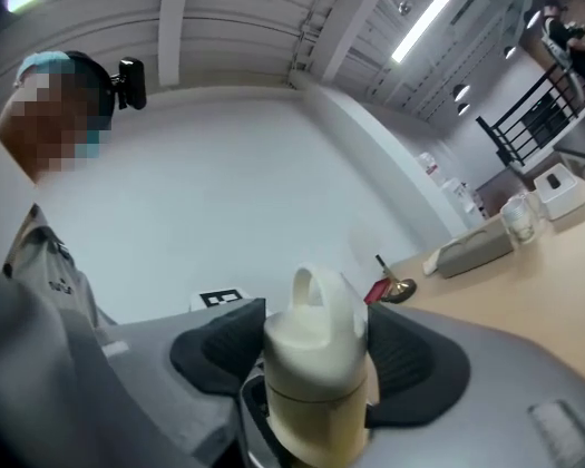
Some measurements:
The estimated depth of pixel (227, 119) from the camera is 106.0 centimeters.
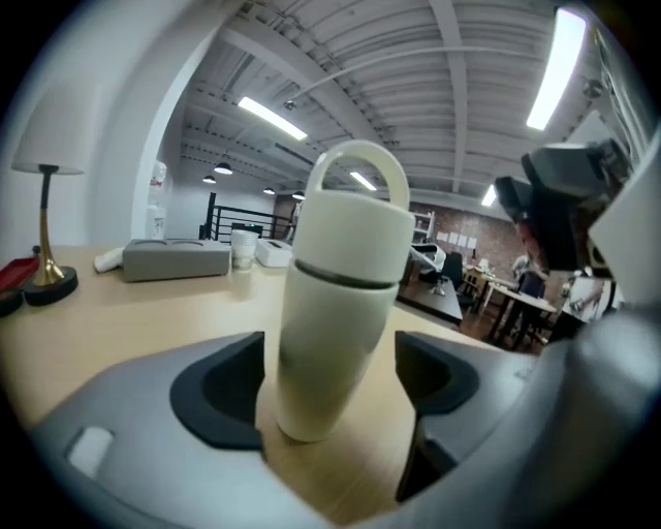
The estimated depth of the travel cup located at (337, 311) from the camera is 5.9 centimeters.
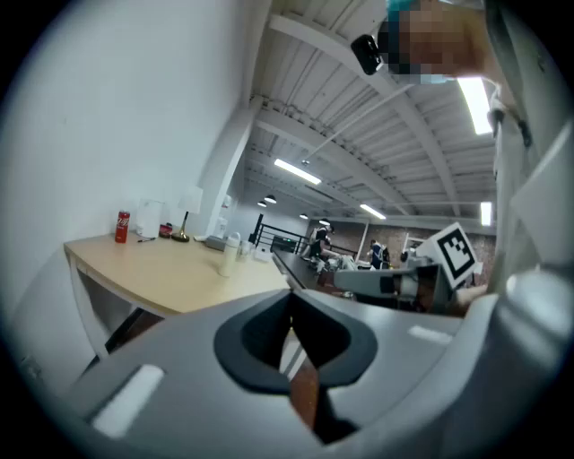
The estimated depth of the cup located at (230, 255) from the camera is 57.0 centimeters.
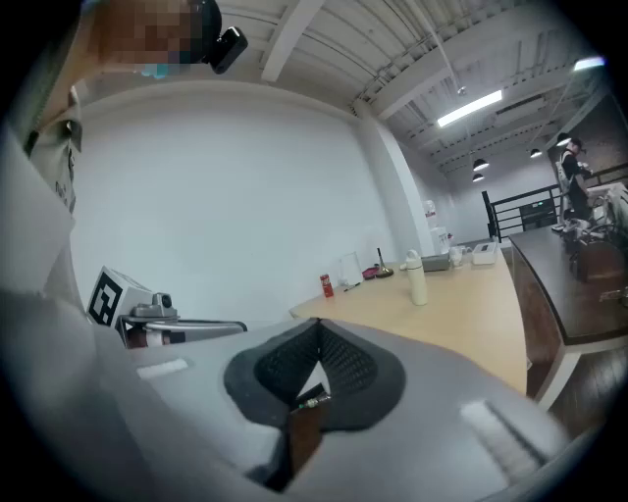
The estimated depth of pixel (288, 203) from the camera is 98.3 centimeters.
